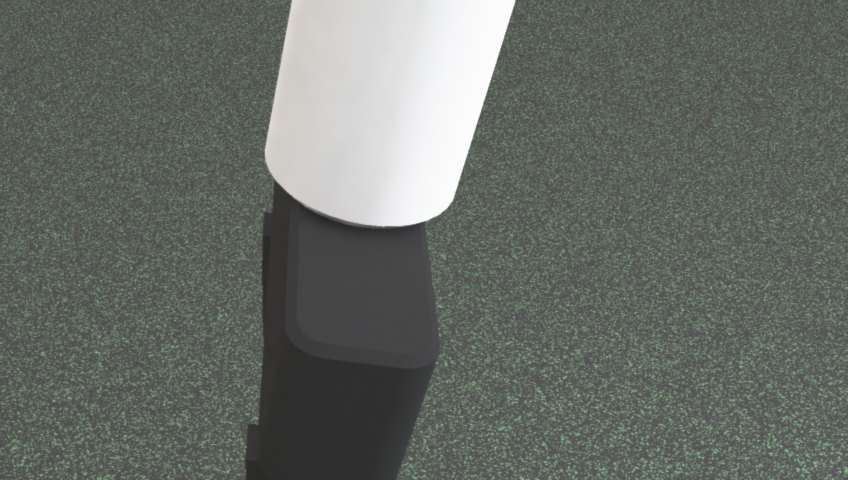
Prompt: What's the distance to the spot at pixel (357, 136) from the camera position?
A. 980 mm
B. 210 mm
C. 453 mm
Response: B

Prompt: Quick check: how far is the spot at pixel (72, 139) from the spot at pixel (604, 357)?
A. 1059 mm
B. 1677 mm
Response: A

Prompt: Estimate the camera's range to the spot at pixel (199, 416).
A. 2136 mm
B. 1001 mm
Response: B

Prompt: Estimate how far from the lens the spot at pixel (604, 357) is.
A. 9520 mm
B. 4644 mm
C. 2265 mm
D. 1105 mm
Response: D

Prompt: Work out how much farther the spot at pixel (72, 139) lies from the camera than the spot at pixel (362, 444) does.
A. 1570 mm
B. 3619 mm
C. 2384 mm
D. 5494 mm
Response: A

Prompt: The spot at pixel (603, 226) is how far from the camera?
A. 254 mm
B. 805 mm
C. 452 mm
D. 1433 mm
Response: D

Prompt: distance camera the spot at pixel (521, 18)
A. 2708 mm
B. 1594 mm
Response: A

